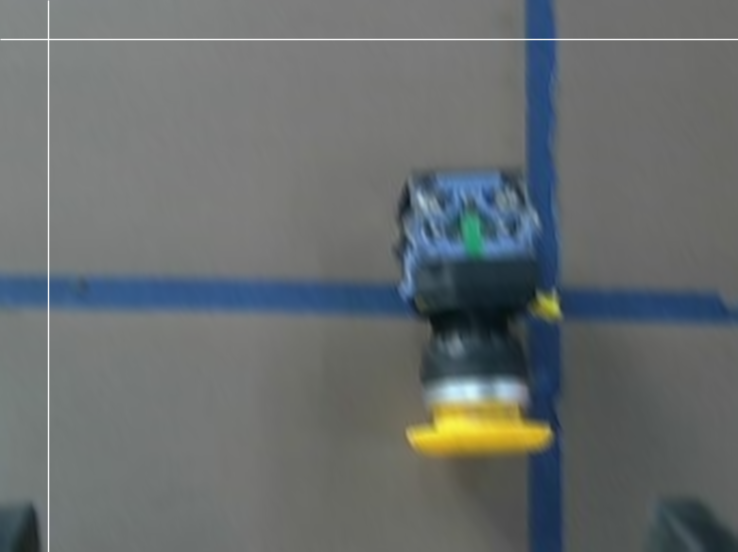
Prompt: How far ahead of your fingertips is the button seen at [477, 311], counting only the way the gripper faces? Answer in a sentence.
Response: The forward distance from the fingertips along the approach axis to the button seen at [477, 311] is 12.2 centimetres.

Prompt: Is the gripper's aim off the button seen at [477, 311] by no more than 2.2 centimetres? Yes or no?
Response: No

